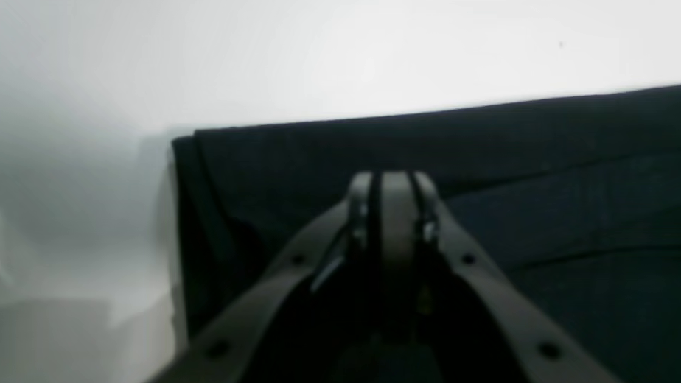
As for the spot at <255, 338> and the spot at <275, 15>, the farther away is the spot at <275, 15>.
Measured from the camera, the spot at <127, 143> is 7 inches away.
From the camera's viewpoint, the closer of the spot at <217, 227> and the spot at <441, 241> is the spot at <441, 241>.
The distance between the lens and the spot at <13, 9> is 7 inches.
The range from the camera to the spot at <671, 274> is 8 inches.
